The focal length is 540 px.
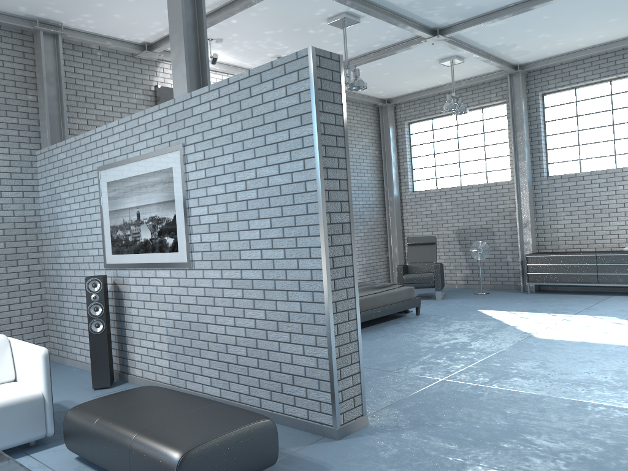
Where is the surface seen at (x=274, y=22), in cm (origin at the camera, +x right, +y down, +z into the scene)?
(-50, -270, 688)

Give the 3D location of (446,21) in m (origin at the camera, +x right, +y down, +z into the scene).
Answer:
(1.77, -2.85, 7.26)

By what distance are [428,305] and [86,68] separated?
6.11 m

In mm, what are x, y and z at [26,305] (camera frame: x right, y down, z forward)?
(-3349, 818, 6338)

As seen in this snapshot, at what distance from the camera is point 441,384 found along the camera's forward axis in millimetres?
4491

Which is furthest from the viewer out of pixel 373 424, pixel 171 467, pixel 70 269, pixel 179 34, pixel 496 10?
pixel 496 10

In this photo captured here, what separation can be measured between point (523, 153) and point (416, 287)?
3.05 m

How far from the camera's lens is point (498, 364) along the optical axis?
16.3 feet

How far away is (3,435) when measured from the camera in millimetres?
3484

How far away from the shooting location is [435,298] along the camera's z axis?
960 centimetres

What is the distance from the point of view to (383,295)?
7376 mm

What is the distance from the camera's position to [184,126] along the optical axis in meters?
4.40

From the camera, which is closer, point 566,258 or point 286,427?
point 286,427

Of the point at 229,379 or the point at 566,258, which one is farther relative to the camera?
the point at 566,258

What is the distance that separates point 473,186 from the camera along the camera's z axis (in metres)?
10.5

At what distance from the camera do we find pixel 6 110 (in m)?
6.27

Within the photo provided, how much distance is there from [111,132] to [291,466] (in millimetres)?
3624

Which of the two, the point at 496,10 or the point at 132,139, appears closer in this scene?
the point at 132,139

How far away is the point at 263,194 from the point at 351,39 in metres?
4.70

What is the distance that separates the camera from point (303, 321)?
3.61 m

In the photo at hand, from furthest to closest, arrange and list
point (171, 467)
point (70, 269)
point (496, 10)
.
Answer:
1. point (496, 10)
2. point (70, 269)
3. point (171, 467)

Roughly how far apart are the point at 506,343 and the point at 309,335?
10.2ft

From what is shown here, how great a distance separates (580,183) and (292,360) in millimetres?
7434
